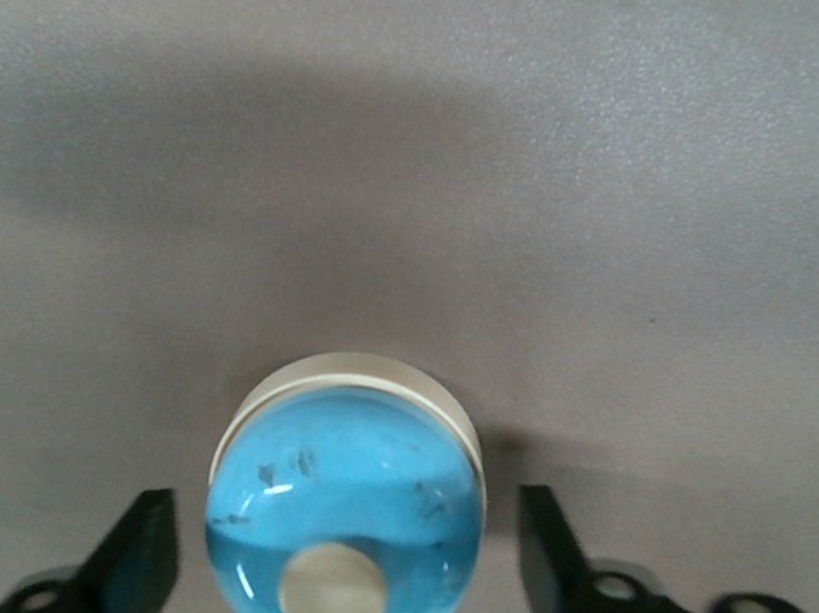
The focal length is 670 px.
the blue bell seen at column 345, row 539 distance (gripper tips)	4 cm.
